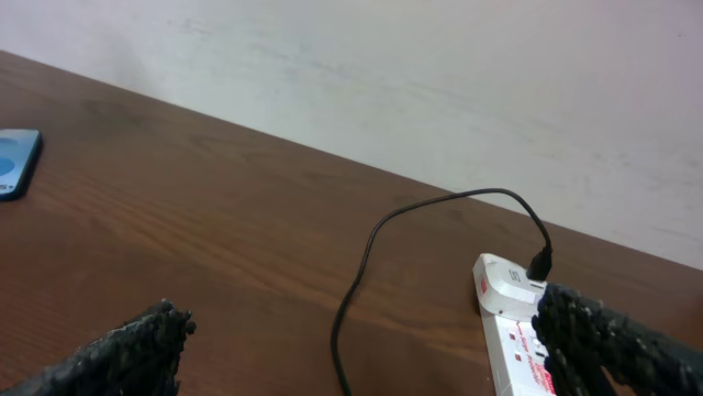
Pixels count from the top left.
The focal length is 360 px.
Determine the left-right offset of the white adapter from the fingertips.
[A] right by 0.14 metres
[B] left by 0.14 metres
A
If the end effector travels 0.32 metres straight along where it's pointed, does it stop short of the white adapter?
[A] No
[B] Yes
A
